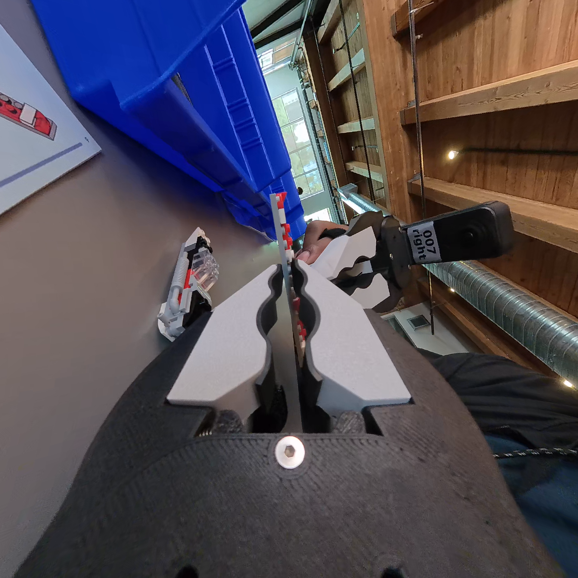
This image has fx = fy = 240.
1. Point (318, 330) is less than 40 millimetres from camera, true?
No
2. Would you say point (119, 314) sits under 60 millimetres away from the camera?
No
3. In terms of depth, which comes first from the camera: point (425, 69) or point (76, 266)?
point (76, 266)
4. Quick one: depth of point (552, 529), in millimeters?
214
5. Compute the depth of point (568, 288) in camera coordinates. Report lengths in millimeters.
2734
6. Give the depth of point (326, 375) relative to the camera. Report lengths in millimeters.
70
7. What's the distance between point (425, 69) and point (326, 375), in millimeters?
5402
